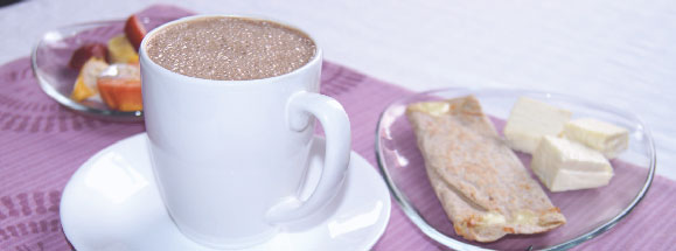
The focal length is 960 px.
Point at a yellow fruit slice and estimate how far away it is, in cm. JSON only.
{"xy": [88, 79], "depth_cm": 57.0}
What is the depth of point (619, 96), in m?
0.668
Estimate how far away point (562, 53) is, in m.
0.732
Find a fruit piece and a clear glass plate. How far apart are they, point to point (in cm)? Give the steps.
Fruit piece: at (122, 86), depth ≈ 54.3 cm
Clear glass plate: at (65, 76), depth ≈ 58.6 cm
Difference in the image plane ≈ 4.4 cm
Depth difference = 58.6 − 54.3 = 4.3 cm
Total distance = √(difference in the image plane² + depth difference²) = √(4.4² + 4.3²) = 6.2 cm
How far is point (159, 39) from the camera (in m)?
0.446
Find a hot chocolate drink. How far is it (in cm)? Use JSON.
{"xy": [230, 48], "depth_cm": 44.0}
